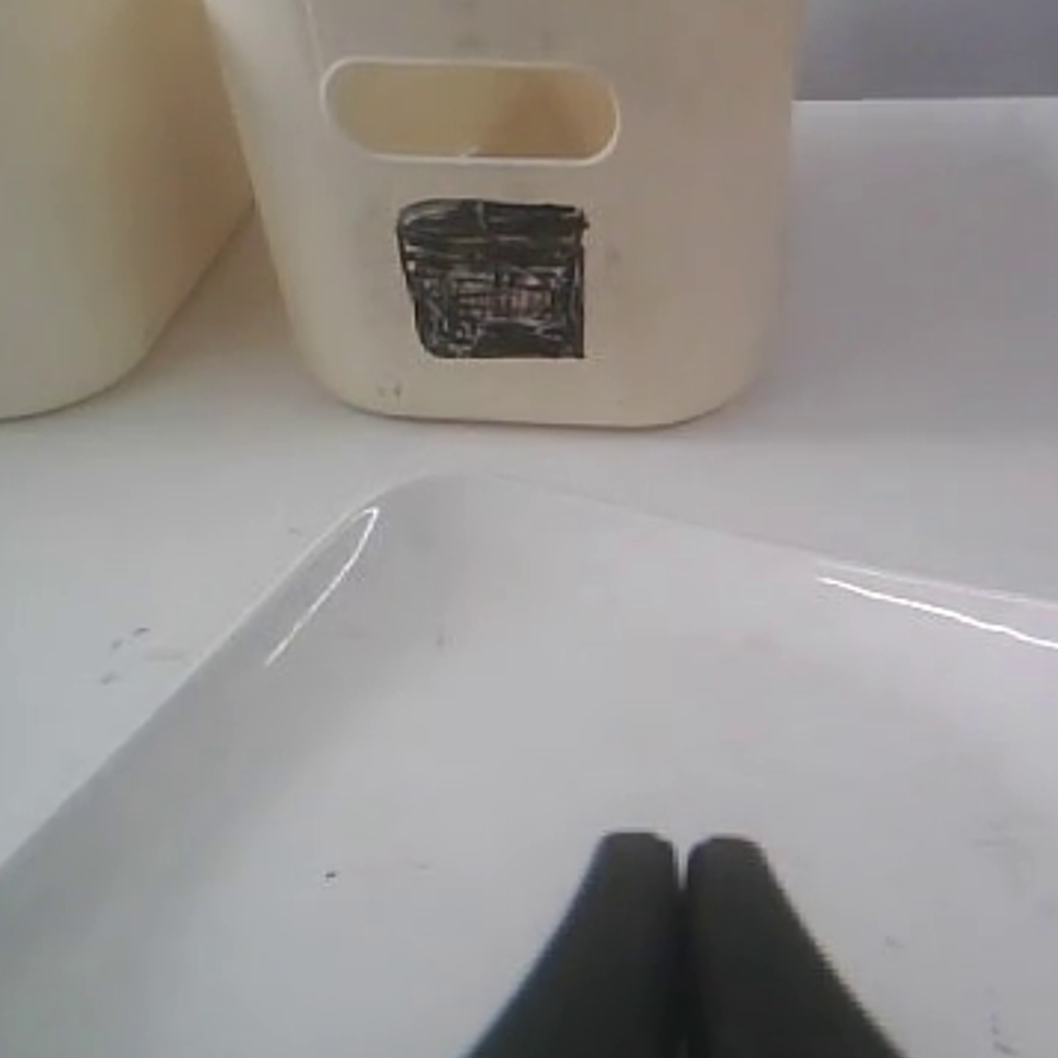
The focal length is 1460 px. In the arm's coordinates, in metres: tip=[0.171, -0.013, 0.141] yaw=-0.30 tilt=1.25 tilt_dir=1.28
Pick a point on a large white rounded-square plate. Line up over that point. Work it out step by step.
Large white rounded-square plate: pixel (469, 754)
Where the gripper would land: below the image
Offset right in the image ≈ -0.053 m
Offset up in the image ≈ 0.172 m
Image right, in the arm's axes = (cos(yaw), sin(yaw)) = (cos(-0.30), sin(-0.30)) = (0.955, -0.296)
Image up, in the arm's axes = (-sin(yaw), cos(yaw)) = (0.296, 0.955)
Move = offset right × image right + offset up × image up = -0.053 × (0.955, -0.296) + 0.172 × (0.296, 0.955) = (0.000, 0.180) m
Target = tip + move = (0.171, -0.013) + (0.000, 0.180) = (0.171, 0.167) m
Distance to move = √(0.000² + 0.180²) = 0.180 m
Lined up already (within 0.02 m)? 0.180 ≥ 0.02, so no
